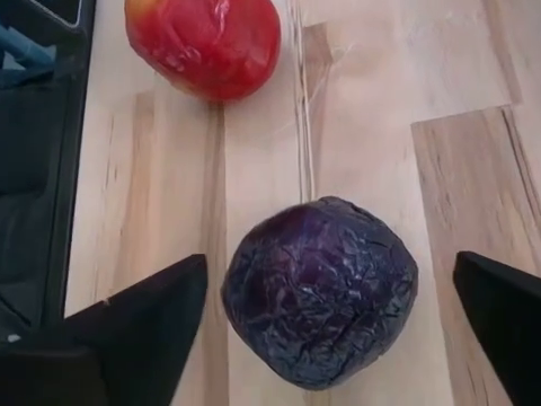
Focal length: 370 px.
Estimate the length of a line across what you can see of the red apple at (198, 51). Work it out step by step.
Physical size ~ 6.1 cm
Opposite edges: (135, 51), (278, 51)
Size in the image = 278 - 135 = 143 px
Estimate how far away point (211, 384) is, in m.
0.162
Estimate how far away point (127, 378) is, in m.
0.066
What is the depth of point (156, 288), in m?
0.080
